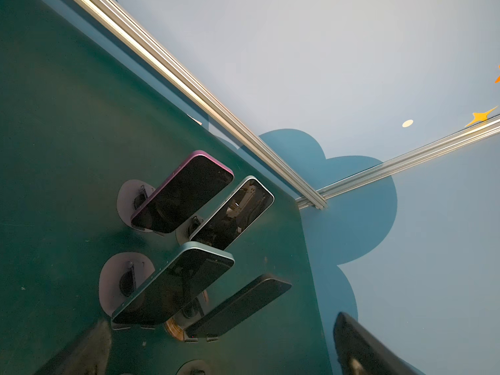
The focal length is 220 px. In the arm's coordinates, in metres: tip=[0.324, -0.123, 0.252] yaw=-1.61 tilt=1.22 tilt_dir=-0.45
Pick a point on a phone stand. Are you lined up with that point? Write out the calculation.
Phone stand: at (127, 269)
Where the gripper would land if lowered straight down: (48, 344)
Gap right in the image ≈ 0.065 m
Gap up in the image ≈ 0.085 m
Image right, in the arm's axes = (cos(yaw), sin(yaw)) = (cos(-1.61), sin(-1.61)) = (-0.039, -0.999)
Image up, in the arm's axes = (-sin(yaw), cos(yaw)) = (0.999, -0.039)
Move = gap right · image right + gap up · image up = 0.065 · (-0.039, -0.999) + 0.085 · (0.999, -0.039) = (0.082, -0.068) m
New position = tip + move = (0.324, -0.123) + (0.082, -0.068) = (0.406, -0.191) m
Distance to move = √(0.082² + (-0.068)²) = 0.107 m
Lined up (within 0.02 m)? 0.107 ≥ 0.02, so no
